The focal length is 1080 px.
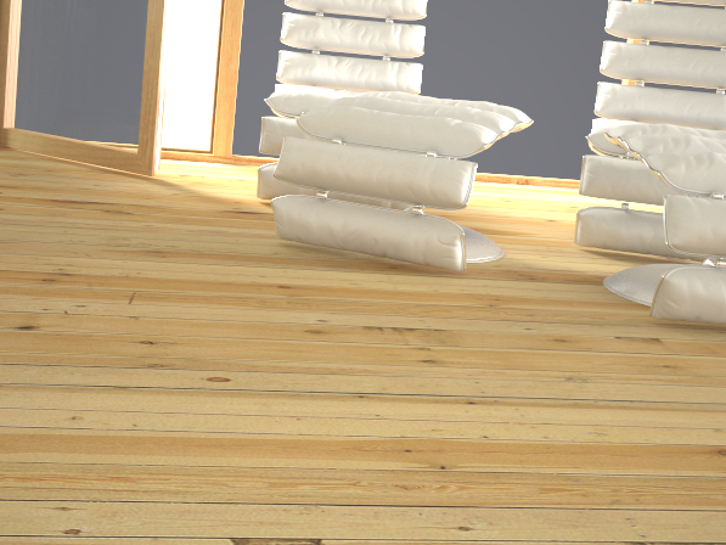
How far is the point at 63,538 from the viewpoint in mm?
1233

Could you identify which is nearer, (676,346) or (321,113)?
(676,346)

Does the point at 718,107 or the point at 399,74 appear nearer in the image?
the point at 718,107

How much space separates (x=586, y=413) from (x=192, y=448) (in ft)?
2.25

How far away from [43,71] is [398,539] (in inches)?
135

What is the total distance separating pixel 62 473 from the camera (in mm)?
1398

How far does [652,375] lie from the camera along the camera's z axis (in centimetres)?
210

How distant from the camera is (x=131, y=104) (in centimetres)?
401

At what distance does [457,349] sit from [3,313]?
2.89 ft

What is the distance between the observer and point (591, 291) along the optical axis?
2798mm

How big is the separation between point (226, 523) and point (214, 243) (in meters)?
1.68

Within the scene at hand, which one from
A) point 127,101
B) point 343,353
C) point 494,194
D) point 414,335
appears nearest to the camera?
point 343,353

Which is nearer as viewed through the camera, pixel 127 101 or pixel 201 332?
pixel 201 332

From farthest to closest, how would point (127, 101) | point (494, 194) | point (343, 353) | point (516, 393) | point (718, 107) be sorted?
point (494, 194) > point (127, 101) > point (718, 107) > point (343, 353) > point (516, 393)

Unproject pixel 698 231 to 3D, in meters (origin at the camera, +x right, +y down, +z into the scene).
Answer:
(0.75, -0.09, 2.41)

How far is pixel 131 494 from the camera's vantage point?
136 centimetres

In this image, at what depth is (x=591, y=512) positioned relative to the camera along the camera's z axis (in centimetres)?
144

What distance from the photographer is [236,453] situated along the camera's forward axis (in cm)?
152

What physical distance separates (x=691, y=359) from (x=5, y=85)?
317cm

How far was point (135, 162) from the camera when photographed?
13.2 ft

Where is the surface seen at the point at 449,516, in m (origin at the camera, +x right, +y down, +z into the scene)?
(0.11, 0.30, 1.39)

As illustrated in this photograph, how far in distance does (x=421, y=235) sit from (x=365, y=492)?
1.41m

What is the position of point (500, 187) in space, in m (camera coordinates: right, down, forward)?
(0.61, -0.37, 4.76)
